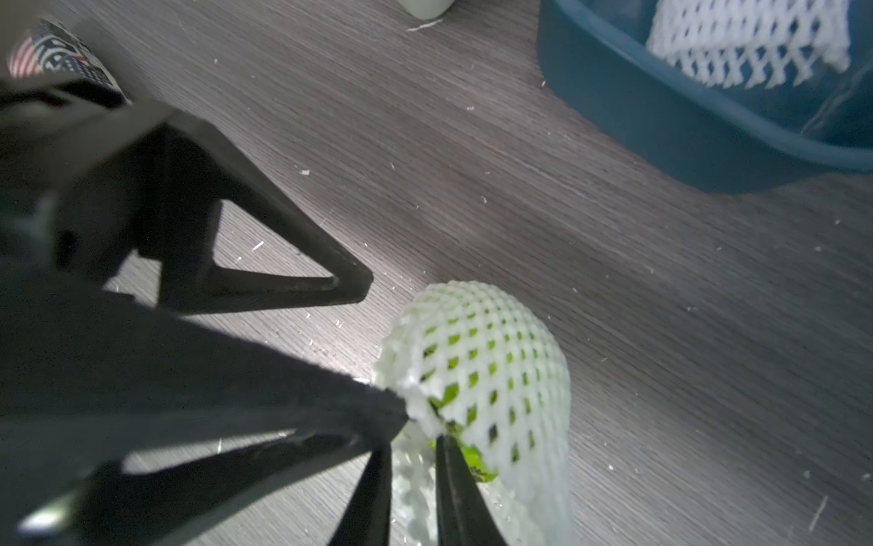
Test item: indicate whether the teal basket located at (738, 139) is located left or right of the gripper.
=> Right.
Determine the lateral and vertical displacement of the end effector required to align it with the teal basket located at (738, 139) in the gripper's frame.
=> 10.4 centimetres right and 8.0 centimetres up.
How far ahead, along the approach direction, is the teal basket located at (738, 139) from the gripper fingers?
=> About 4.8 centimetres.
